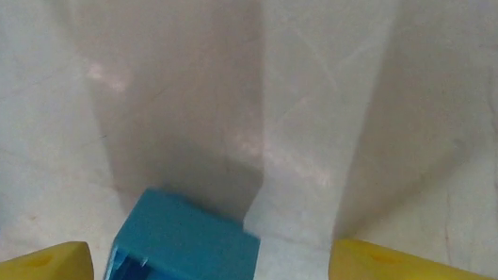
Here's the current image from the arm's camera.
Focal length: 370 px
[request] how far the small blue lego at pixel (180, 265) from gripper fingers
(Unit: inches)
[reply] 0.5
